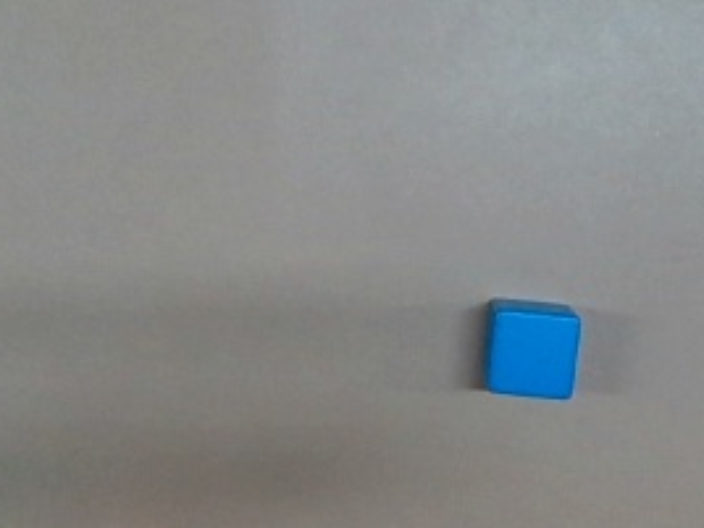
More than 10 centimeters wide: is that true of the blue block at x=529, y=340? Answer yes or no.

no

